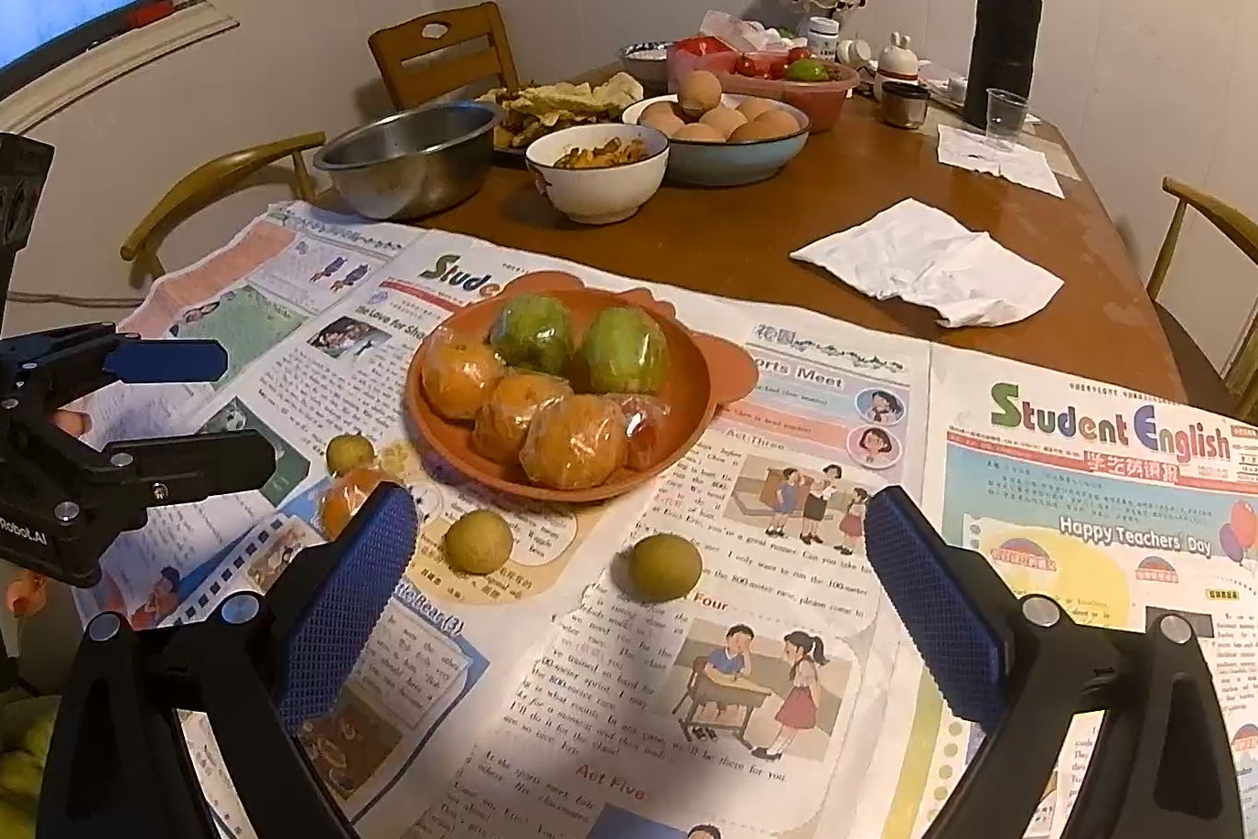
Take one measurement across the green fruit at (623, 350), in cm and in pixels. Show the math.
Physical size: about 4.1 cm
Edge pixels: (581, 350), (668, 350)
Apparent size = 668 - 581 = 87 px
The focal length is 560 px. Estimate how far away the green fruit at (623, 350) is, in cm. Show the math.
Distance = focal length * physical size / apparent size = 560 * 4.1 / 87 = 26.4 cm
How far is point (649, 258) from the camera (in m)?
0.40
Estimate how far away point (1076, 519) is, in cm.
19.6
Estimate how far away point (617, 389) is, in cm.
25.5
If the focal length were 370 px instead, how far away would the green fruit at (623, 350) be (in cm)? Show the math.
Distance = focal length * physical size / apparent size = 370 * 4.1 / 87 = 17.4 cm
